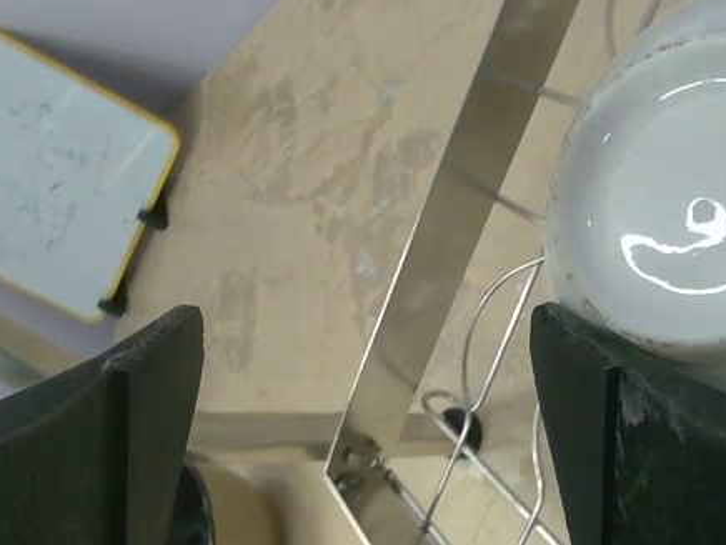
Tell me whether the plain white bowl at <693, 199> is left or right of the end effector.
right
